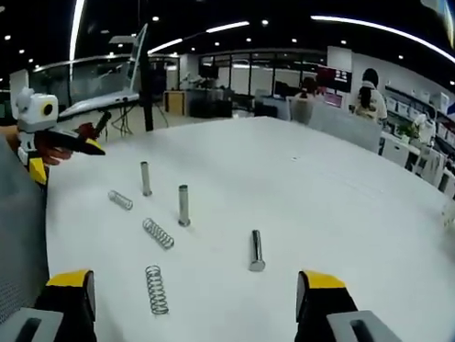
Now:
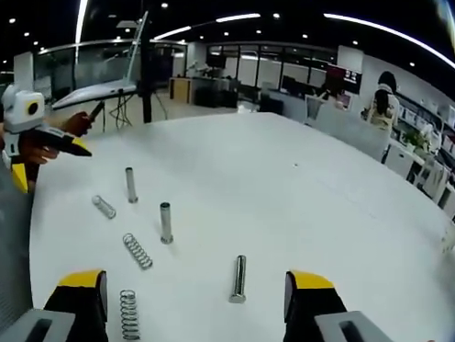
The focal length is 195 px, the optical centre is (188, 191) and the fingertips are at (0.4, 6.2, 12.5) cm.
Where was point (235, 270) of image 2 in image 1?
[251, 243]
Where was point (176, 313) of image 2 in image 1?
[201, 285]
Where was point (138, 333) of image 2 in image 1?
[166, 306]
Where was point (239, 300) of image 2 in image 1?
[259, 266]
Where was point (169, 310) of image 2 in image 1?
[193, 282]
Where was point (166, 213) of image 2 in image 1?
[184, 195]
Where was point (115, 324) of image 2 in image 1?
[139, 302]
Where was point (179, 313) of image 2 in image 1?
[203, 284]
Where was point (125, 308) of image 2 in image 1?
[151, 283]
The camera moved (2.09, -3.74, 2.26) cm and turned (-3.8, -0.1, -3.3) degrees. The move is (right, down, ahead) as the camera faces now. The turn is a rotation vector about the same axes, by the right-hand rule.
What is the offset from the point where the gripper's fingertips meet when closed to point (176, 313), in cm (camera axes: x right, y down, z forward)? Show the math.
In image 1: (201, 285)
Lens distortion: too large to triangulate
Depth by eye: about 16.6 cm
Right of the camera: about -1.2 cm
Down from the camera: about 12.2 cm
From the fingertips = (right, down, depth) - fingertips = (-1.2, 12.2, 16.6) - (0.4, 6.2, 12.5) = (-1.6, 6.0, 4.1) cm
Would closing now pinch that exact spot? no
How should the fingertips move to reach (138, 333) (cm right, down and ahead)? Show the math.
In image 1: (166, 306)
Lens distortion: too large to triangulate
Depth by eye: about 14.4 cm
Right of the camera: about -4.8 cm
Down from the camera: about 13.4 cm
From the fingertips = (right, down, depth) - fingertips = (-4.8, 13.4, 14.4) - (0.4, 6.2, 12.5) = (-5.2, 7.2, 1.9) cm
Would closing now pinch that exact spot? no
